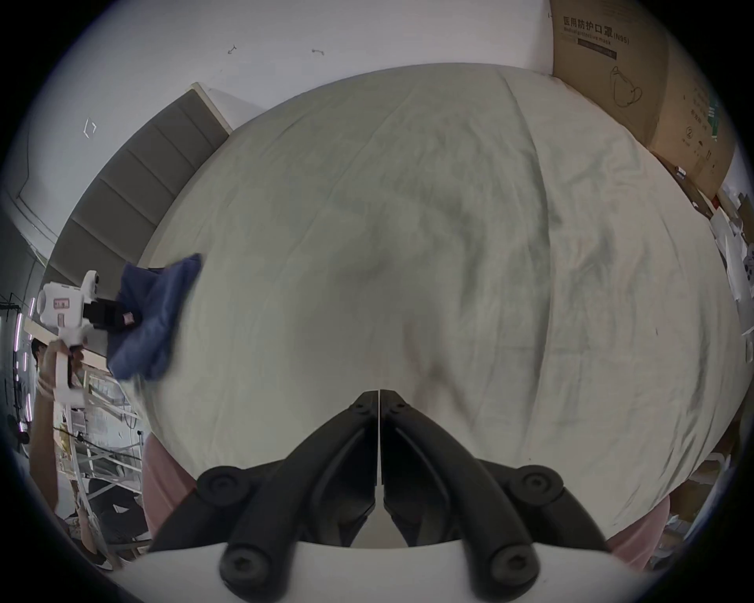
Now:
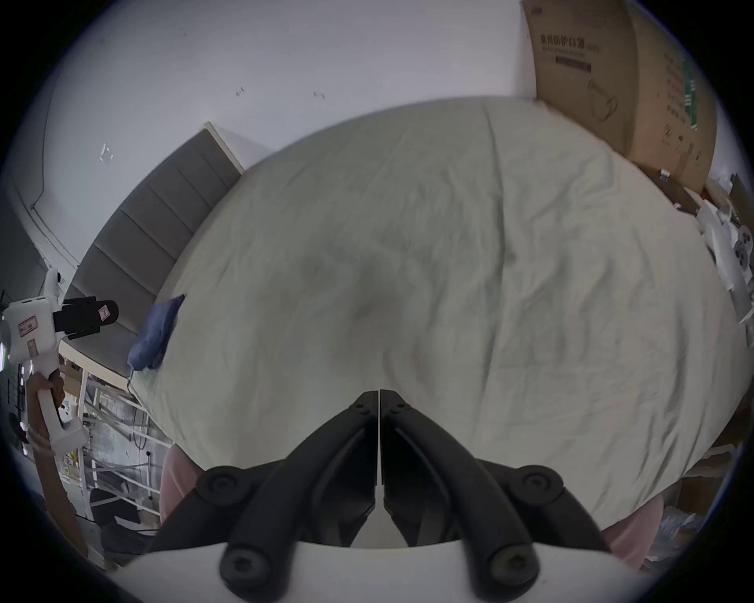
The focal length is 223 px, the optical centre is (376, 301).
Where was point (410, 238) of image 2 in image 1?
[432, 186]
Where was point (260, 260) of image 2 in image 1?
[242, 214]
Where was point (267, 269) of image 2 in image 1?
[249, 223]
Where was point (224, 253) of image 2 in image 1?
[203, 212]
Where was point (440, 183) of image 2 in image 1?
[462, 133]
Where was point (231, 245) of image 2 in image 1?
[212, 202]
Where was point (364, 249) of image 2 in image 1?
[373, 196]
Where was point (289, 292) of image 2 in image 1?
[274, 249]
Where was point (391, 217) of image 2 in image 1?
[406, 162]
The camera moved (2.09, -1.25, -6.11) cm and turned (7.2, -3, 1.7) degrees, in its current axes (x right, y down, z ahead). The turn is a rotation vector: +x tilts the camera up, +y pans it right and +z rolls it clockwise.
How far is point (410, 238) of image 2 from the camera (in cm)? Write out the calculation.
In image 1: (432, 186)
Lens distortion: too large to triangulate
Depth by eye ≈ 26.9 cm
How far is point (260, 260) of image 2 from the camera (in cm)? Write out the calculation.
In image 1: (242, 214)
Lens distortion: too large to triangulate
Depth by eye ≈ 36.0 cm
